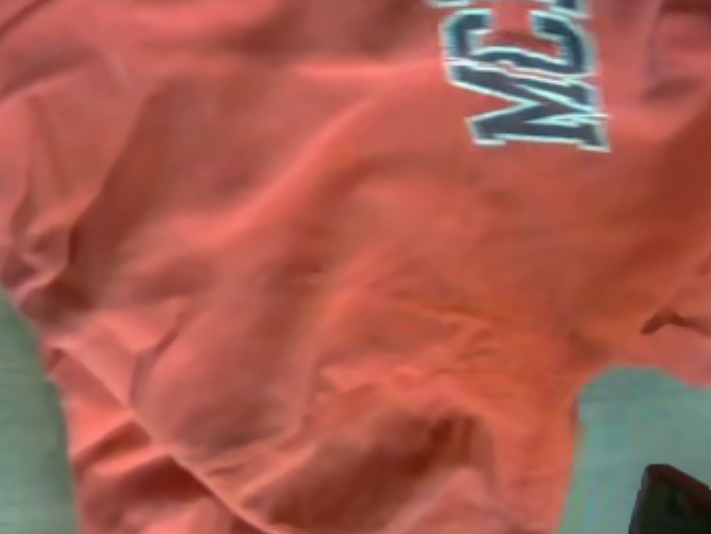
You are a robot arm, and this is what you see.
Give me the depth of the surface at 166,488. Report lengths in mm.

233 millimeters

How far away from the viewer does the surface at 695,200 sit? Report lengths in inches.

9.0 inches

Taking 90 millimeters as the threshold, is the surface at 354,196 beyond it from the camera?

yes

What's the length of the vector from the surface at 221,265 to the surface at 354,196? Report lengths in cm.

4.5 centimeters

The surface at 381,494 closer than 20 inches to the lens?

yes

